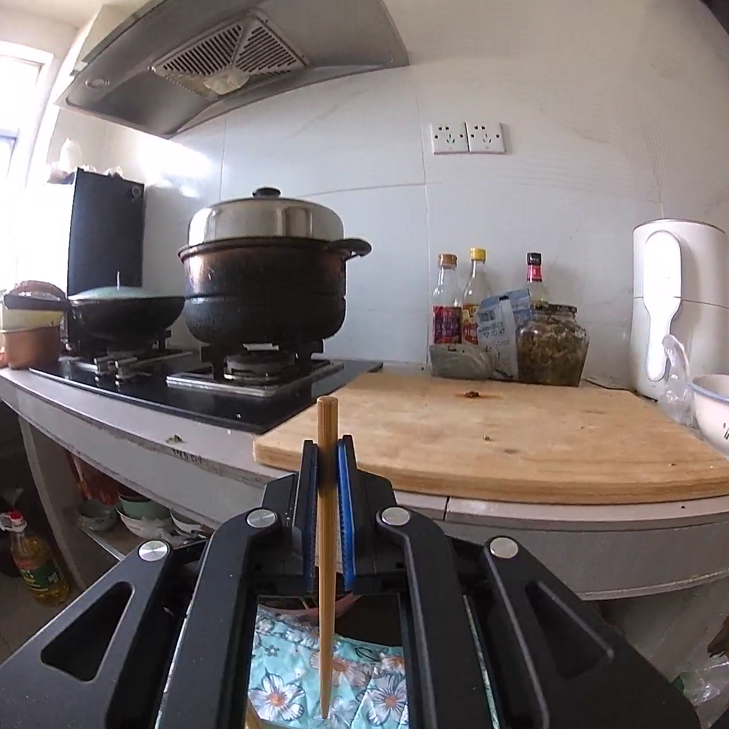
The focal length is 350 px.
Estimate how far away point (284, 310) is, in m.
0.476
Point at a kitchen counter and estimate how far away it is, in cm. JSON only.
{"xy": [480, 513], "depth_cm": 19.9}
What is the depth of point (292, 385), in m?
0.507
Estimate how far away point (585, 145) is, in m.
0.511
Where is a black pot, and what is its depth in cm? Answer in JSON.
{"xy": [266, 273], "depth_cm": 45.5}
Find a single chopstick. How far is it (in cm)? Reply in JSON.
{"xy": [326, 558], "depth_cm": 11.0}
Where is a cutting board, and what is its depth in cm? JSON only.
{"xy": [500, 433], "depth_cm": 28.6}
